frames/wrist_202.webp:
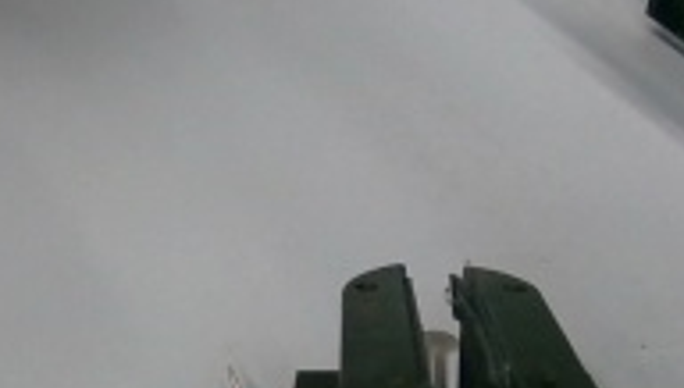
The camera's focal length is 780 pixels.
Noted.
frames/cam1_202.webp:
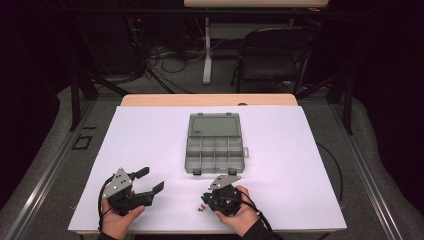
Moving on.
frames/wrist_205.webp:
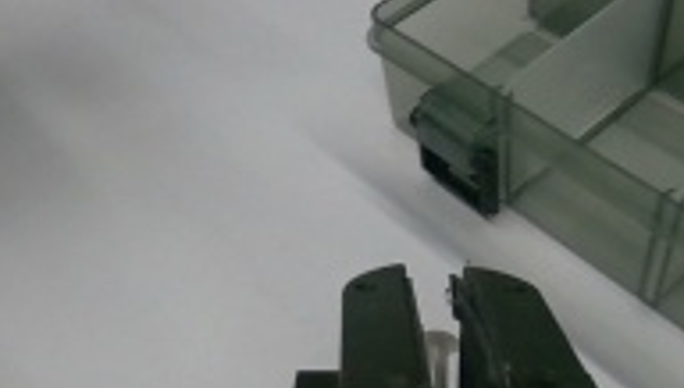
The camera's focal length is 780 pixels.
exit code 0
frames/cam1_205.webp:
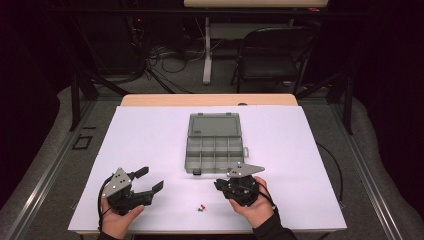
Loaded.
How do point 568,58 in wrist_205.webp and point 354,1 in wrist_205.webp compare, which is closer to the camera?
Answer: point 568,58 in wrist_205.webp
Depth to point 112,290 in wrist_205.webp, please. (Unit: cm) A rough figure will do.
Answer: 22 cm
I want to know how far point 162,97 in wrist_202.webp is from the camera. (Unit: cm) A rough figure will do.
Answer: 18 cm
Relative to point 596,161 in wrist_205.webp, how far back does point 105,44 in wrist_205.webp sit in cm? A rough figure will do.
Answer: 13 cm
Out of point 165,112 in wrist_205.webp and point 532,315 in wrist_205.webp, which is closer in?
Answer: point 532,315 in wrist_205.webp
